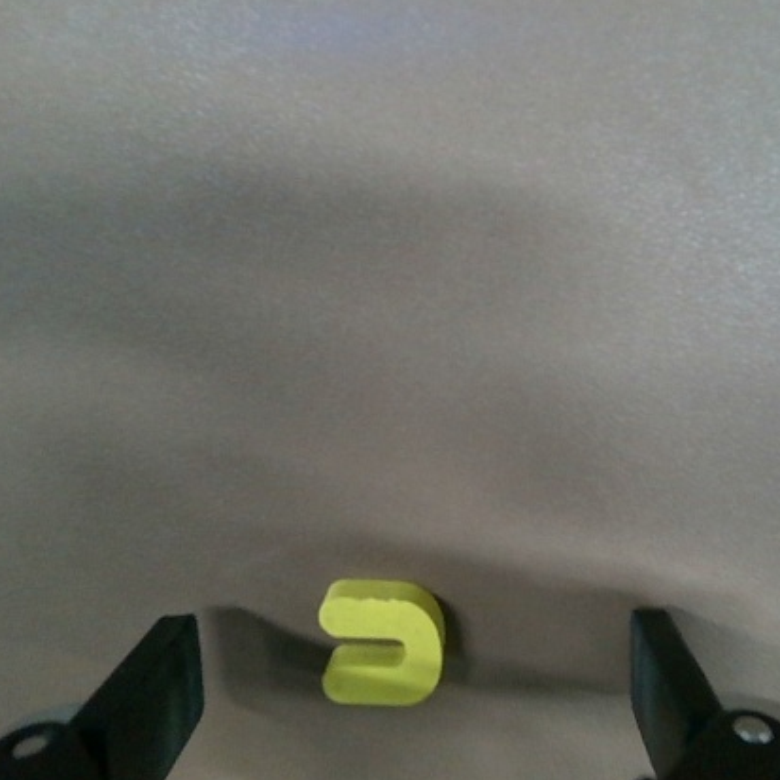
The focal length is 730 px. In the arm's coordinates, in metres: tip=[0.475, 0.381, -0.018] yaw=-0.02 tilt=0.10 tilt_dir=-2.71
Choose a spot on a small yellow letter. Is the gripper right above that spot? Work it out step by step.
Small yellow letter: pixel (382, 641)
Going straight down, the gripper lands at: (416, 622)
Gap right in the image ~ -0.004 m
Gap up in the image ~ 0.006 m, ignoring height (the point only appears below the landing spot because of the viewpoint)
Image right, in the arm's axes = (cos(yaw), sin(yaw)) = (cos(-0.02), sin(-0.02)) = (1.000, -0.020)
Image up, in the arm's axes = (-sin(yaw), cos(yaw)) = (0.020, 1.000)
Move = gap right * image right + gap up * image up = -0.004 * (1.000, -0.020) + 0.006 * (0.020, 1.000) = (-0.004, 0.006) m
Goal = tip + move = (0.475, 0.381) + (-0.004, 0.006) = (0.471, 0.387) m
Length of the move = sqrt((-0.004)**2 + 0.006**2) = 0.007 m
Lined up (within 0.02 m)? 0.007 < 0.02, so yes
